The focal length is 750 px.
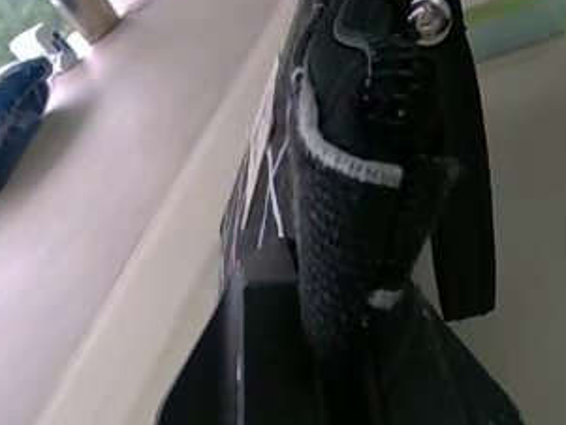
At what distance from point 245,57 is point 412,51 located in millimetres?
356

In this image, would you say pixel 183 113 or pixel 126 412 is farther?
pixel 183 113

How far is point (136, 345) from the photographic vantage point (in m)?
0.26

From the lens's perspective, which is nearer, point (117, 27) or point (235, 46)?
point (235, 46)

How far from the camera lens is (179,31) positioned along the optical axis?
54.0 centimetres

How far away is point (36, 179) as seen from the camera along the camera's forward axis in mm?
467

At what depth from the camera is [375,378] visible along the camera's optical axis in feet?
0.22

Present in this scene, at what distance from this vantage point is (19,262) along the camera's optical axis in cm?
37.8

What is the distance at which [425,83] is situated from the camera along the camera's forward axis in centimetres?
6.9

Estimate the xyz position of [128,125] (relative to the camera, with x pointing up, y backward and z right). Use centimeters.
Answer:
(5.2, -44.4, -9.3)

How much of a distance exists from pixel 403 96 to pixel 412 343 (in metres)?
0.02

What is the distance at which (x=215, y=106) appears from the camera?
0.39 metres

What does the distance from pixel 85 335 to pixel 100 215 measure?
0.312ft

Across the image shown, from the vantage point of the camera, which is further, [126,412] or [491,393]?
[126,412]

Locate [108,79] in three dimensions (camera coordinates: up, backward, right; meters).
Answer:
(0.099, -0.552, -0.131)

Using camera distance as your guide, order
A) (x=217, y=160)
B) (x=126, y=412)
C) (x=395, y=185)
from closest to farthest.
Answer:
(x=395, y=185) < (x=126, y=412) < (x=217, y=160)

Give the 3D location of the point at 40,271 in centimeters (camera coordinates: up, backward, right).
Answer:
(-2.9, -35.5, -11.8)

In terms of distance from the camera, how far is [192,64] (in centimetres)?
46.0

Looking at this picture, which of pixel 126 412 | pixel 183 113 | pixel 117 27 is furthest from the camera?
pixel 117 27

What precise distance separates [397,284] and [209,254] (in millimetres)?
214

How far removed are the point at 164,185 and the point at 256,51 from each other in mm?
108

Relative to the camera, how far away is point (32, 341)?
0.30m

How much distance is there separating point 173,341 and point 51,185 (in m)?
0.23
